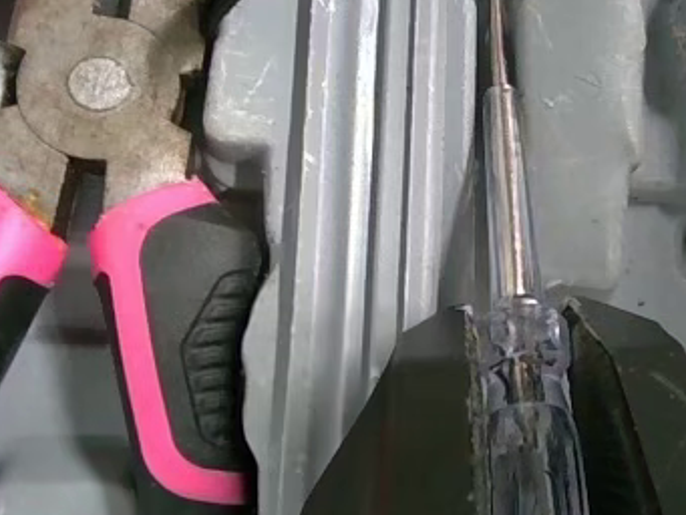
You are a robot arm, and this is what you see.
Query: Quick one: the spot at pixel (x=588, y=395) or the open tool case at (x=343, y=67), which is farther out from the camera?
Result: The open tool case at (x=343, y=67)
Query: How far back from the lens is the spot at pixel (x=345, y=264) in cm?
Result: 10.9 cm
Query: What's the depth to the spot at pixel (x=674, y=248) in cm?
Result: 12.1 cm
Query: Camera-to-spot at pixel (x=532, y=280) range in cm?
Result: 10.5 cm
